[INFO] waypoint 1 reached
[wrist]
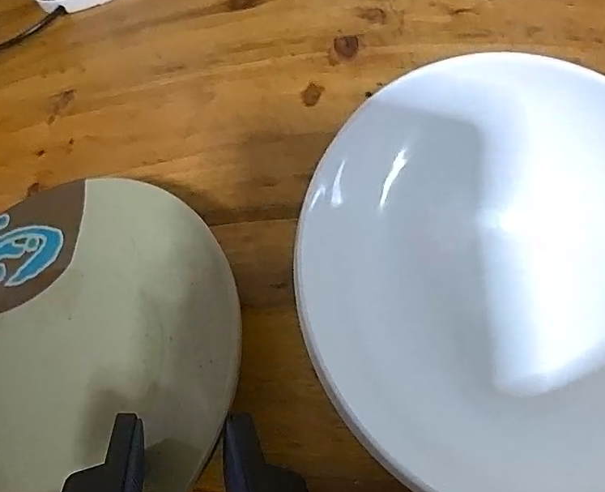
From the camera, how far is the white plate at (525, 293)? around 5.1 inches
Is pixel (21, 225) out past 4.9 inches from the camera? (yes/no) yes
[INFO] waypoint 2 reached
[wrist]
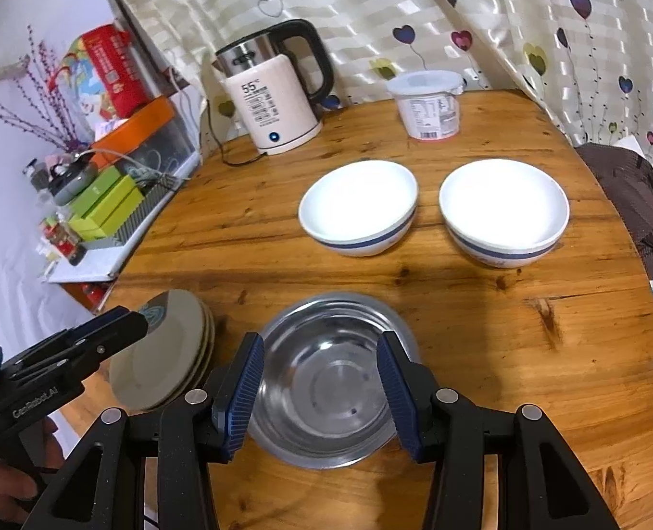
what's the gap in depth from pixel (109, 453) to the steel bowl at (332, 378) around 6.9 inches
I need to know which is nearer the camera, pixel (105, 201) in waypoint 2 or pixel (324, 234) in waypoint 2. pixel (324, 234) in waypoint 2
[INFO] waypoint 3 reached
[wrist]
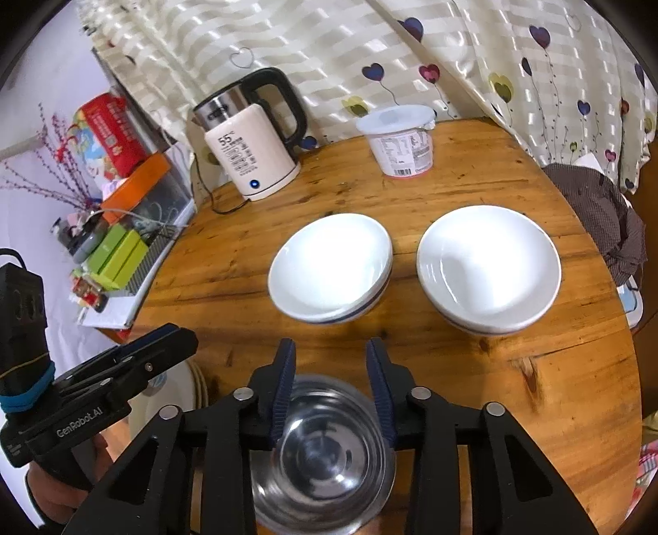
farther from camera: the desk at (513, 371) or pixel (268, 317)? pixel (268, 317)
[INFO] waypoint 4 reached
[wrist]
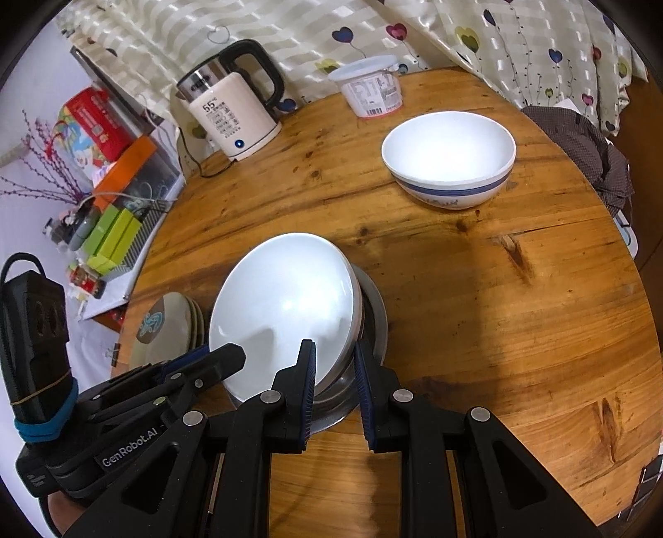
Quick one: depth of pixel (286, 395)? around 3.2 inches
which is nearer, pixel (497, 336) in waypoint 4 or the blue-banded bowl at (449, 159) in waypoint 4 pixel (497, 336) in waypoint 4
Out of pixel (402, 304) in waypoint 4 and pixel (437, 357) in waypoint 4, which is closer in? pixel (437, 357) in waypoint 4
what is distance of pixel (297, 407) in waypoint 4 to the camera around 3.0 inches
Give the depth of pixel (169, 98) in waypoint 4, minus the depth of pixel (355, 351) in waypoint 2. 8.2 inches
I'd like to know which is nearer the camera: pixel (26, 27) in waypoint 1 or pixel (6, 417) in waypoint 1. pixel (6, 417) in waypoint 1
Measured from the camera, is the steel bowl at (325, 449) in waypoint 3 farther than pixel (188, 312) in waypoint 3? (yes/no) no
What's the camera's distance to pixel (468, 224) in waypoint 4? around 7.6 inches
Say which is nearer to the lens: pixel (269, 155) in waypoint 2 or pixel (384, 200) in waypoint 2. pixel (384, 200) in waypoint 2
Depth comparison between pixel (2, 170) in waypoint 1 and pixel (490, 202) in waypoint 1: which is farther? pixel (2, 170) in waypoint 1
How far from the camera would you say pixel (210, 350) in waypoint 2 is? around 10.4 inches
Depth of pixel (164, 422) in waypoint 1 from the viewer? around 4.9 inches
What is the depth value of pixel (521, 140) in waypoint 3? around 13.9 inches
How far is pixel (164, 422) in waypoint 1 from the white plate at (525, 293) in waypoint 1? around 4.2 inches
